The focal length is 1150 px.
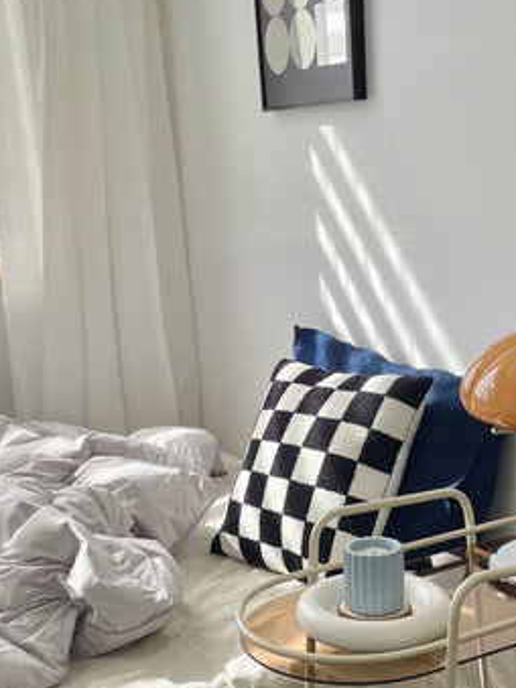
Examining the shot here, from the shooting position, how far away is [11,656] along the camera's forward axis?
173 centimetres

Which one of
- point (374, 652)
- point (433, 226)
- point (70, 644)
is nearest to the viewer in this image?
point (374, 652)

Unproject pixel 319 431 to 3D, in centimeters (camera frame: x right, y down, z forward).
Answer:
(11, 16, 213)

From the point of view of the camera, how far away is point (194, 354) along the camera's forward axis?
128 inches

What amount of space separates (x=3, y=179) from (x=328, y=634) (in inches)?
75.3

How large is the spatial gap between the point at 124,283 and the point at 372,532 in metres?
1.32

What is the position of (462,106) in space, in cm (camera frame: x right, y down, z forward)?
(36, -41, 211)

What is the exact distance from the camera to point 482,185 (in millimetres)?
2077

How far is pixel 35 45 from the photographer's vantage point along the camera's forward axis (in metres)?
2.97

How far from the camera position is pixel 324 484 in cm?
207

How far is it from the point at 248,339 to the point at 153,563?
107cm

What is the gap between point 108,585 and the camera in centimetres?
183

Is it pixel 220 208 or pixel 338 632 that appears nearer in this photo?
pixel 338 632

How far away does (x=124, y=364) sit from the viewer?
3.12m

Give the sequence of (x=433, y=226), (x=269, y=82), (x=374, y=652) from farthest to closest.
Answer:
(x=269, y=82), (x=433, y=226), (x=374, y=652)

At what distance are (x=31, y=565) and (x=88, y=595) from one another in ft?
0.42

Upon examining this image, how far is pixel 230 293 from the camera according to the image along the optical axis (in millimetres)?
3020

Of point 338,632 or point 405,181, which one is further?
point 405,181

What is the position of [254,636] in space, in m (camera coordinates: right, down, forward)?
(0.00, 0.38, 1.47)

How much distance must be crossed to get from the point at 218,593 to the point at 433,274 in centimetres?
73

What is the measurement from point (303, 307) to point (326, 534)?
0.77 m

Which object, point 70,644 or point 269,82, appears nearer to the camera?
point 70,644

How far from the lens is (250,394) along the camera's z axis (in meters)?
2.98
